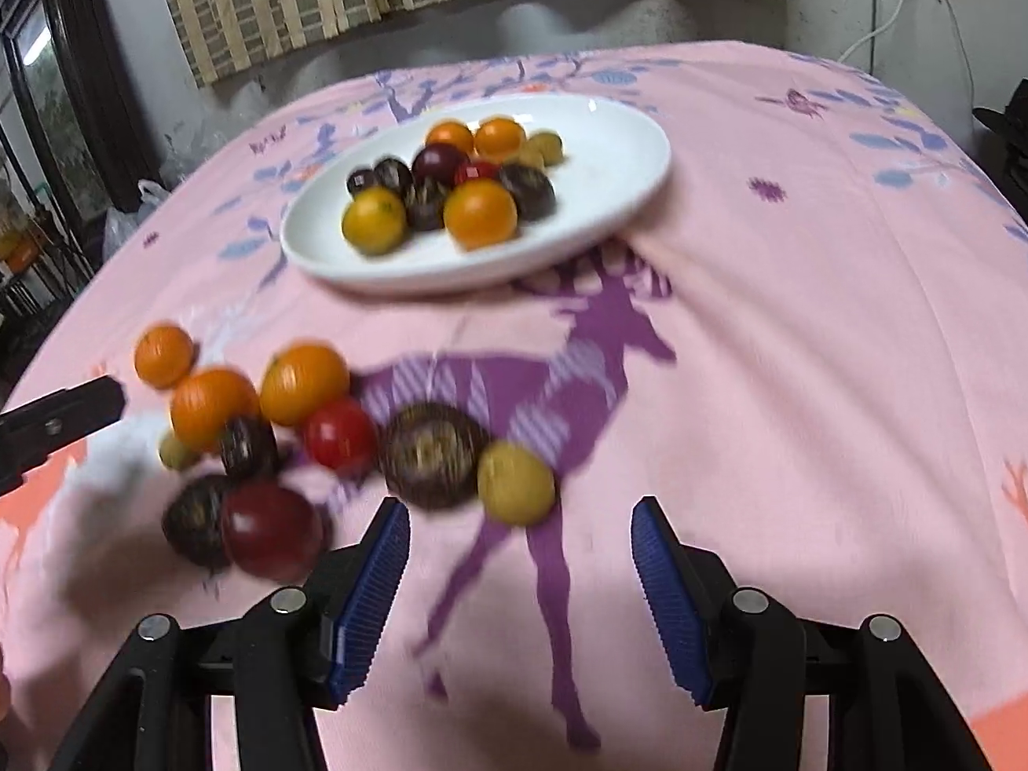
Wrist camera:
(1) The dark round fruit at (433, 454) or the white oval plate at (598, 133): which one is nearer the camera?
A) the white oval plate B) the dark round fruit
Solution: B)
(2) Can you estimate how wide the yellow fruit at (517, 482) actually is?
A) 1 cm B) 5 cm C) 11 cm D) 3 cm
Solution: D)
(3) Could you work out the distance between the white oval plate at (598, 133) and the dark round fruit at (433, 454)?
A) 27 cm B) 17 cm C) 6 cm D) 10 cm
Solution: A)
